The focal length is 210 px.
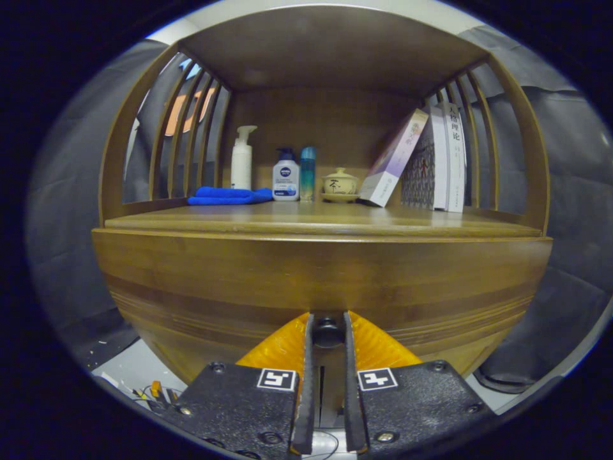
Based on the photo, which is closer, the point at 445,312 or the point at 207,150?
the point at 445,312

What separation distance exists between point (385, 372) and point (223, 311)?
14.5 centimetres

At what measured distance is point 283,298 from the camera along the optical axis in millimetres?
151

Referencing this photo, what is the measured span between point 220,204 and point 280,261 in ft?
0.823

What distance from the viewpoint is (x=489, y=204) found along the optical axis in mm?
227

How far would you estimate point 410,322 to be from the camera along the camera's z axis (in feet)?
0.481

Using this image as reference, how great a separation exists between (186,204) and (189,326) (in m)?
0.272

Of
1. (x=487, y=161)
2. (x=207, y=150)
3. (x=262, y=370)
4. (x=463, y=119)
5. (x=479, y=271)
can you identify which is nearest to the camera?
(x=262, y=370)

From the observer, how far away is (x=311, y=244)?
14.3 centimetres

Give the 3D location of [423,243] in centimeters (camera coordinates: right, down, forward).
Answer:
(8.7, 1.2, 13.6)

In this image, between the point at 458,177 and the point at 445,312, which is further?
the point at 458,177

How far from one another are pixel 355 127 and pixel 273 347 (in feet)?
1.704

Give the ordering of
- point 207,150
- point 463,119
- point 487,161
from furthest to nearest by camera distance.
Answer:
point 207,150
point 463,119
point 487,161

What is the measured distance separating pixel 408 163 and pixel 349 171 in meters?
0.143

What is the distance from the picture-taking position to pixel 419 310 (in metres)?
0.145

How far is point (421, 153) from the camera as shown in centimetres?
33.9

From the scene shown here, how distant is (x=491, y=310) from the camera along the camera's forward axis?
13.8 centimetres

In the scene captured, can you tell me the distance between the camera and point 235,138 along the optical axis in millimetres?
464

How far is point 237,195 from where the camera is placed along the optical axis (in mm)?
353

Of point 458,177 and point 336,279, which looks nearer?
point 336,279

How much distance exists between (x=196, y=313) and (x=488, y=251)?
28.4cm

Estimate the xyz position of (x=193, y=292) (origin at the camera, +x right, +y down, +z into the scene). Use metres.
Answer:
(-0.105, 0.064, 0.159)

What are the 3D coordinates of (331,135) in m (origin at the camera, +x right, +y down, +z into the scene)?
(0.055, -0.264, 0.450)
